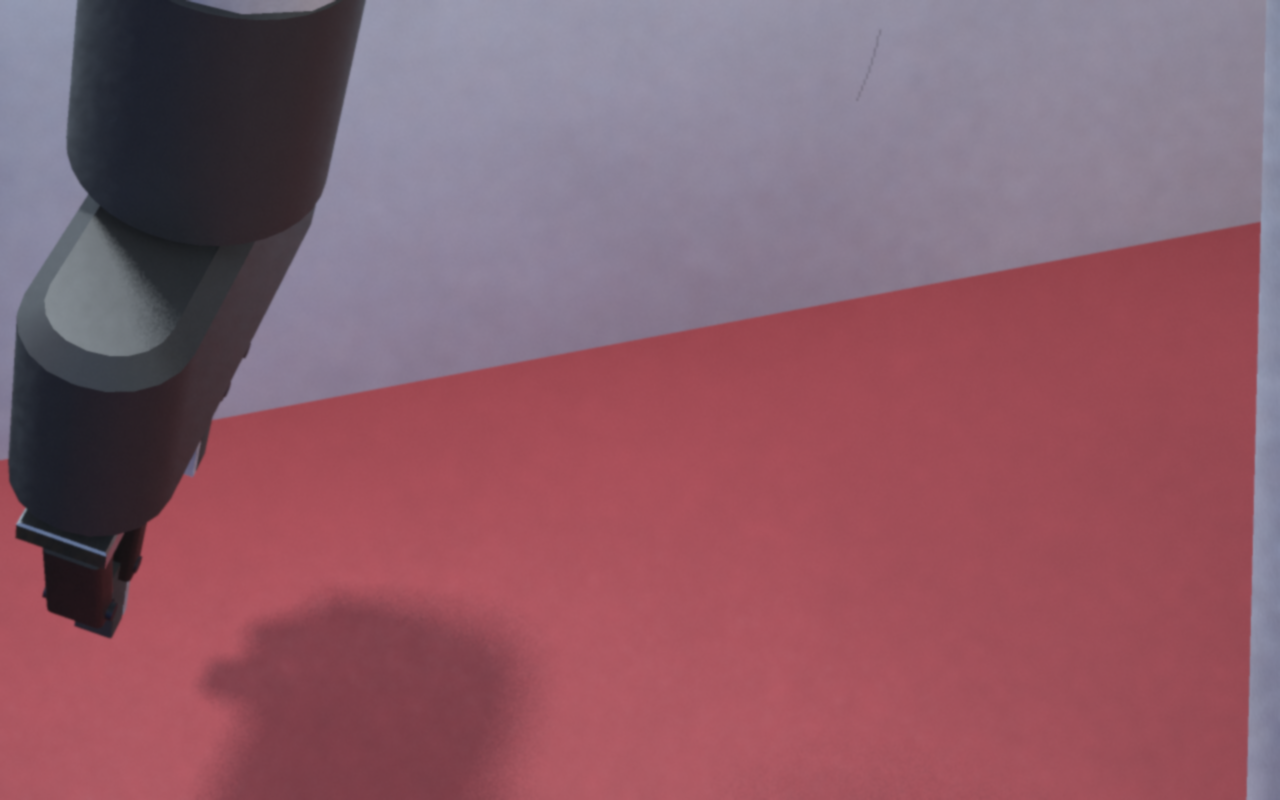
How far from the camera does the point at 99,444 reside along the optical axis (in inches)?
15.58

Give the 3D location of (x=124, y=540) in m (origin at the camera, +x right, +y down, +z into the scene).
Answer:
(-0.123, 0.034, 0.470)

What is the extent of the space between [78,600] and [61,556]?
0.02m

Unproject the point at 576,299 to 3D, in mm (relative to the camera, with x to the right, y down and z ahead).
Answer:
(-22, -35, 686)

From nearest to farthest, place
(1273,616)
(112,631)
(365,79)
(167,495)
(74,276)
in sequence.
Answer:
(1273,616)
(74,276)
(167,495)
(112,631)
(365,79)

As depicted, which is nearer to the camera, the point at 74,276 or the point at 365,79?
the point at 74,276

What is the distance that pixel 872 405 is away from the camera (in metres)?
0.68

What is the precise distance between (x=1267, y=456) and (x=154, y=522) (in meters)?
0.48

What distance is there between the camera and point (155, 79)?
0.37 m

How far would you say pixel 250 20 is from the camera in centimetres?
36.0

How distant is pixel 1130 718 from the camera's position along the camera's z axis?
57.6 cm

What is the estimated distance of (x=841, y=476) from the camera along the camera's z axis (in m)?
0.65

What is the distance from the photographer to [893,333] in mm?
703

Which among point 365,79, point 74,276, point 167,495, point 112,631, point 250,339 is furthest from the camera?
point 365,79

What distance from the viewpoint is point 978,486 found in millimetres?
647

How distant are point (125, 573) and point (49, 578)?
2.8 centimetres

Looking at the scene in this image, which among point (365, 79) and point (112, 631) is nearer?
point (112, 631)

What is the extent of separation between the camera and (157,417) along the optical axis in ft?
1.30

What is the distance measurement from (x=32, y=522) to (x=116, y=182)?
0.08 meters

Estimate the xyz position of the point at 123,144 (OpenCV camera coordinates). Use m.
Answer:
(-0.102, -0.050, 0.387)

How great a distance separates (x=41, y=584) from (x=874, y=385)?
286 mm
